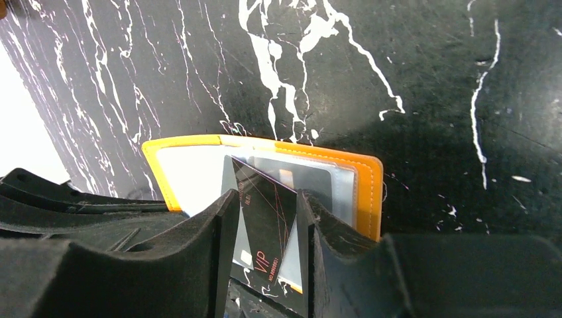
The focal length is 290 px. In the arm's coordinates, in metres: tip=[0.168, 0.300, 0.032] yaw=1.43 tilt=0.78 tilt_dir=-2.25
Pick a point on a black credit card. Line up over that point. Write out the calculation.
Black credit card: at (268, 199)
Going straight down, the gripper lands at: (279, 187)
Offset right in the picture: about -0.008 m
Offset up in the picture: about -0.012 m
Picture right, in the arm's axes = (cos(yaw), sin(yaw)) = (cos(1.43), sin(1.43)) = (0.140, 0.990)
Picture up, in the arm's axes = (-sin(yaw), cos(yaw)) = (-0.990, 0.140)
Move = offset right * picture right + offset up * picture up = -0.008 * (0.140, 0.990) + (-0.012) * (-0.990, 0.140) = (0.011, -0.010) m
Target = tip + move = (0.168, 0.300) + (0.011, -0.010) = (0.179, 0.290) m
Distance to move = sqrt(0.011^2 + (-0.010)^2) = 0.015 m
Lined up before moving (within 0.02 m)? 0.015 < 0.02, so yes
